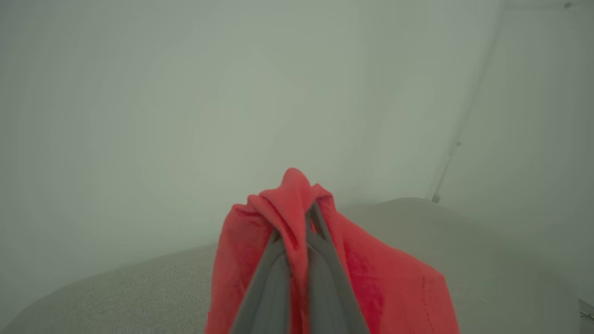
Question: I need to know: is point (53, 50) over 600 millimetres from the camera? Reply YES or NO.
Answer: NO.

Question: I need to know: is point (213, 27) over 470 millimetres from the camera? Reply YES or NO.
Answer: NO.

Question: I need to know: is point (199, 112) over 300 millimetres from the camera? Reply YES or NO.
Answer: YES.

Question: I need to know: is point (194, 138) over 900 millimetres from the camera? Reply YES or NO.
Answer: NO.

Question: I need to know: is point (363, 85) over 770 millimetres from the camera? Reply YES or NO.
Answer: NO.

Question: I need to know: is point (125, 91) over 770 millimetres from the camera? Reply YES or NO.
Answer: NO.

